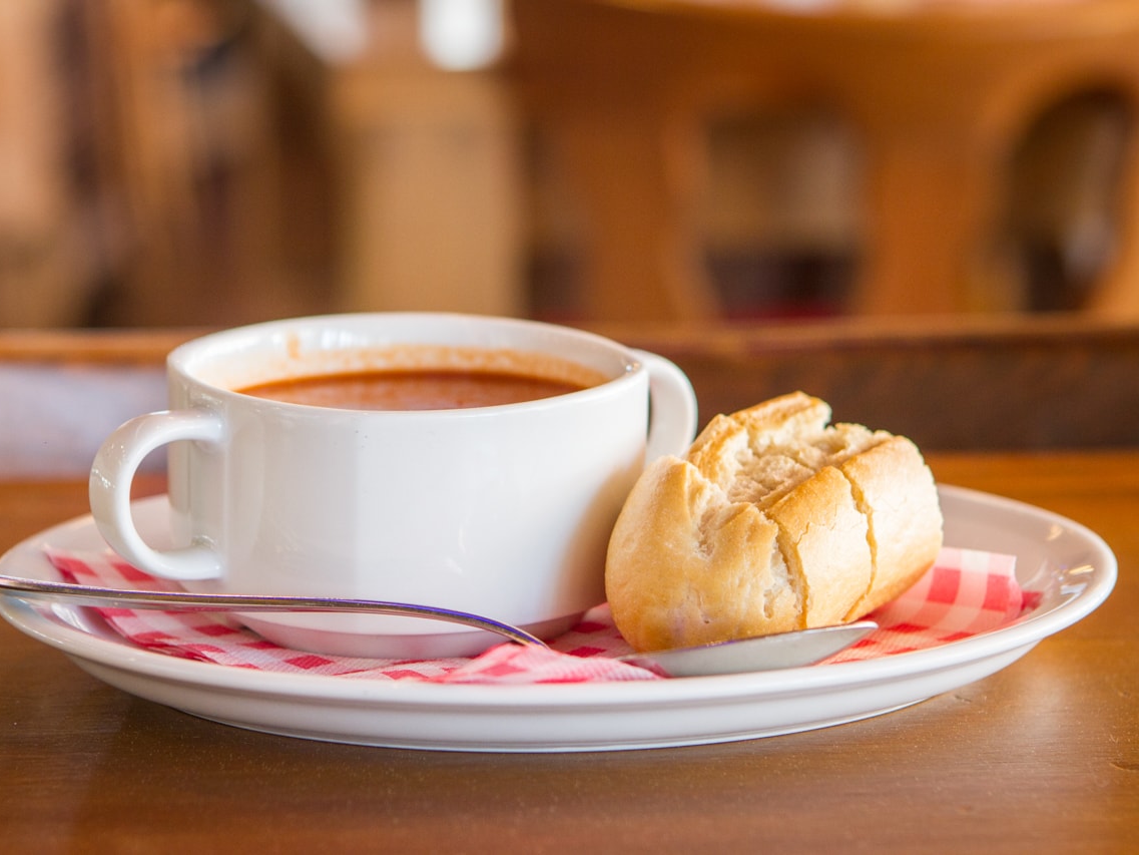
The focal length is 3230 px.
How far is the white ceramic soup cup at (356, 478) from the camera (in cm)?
65.7
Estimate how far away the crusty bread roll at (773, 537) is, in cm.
64.9
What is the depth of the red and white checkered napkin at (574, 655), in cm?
67.3
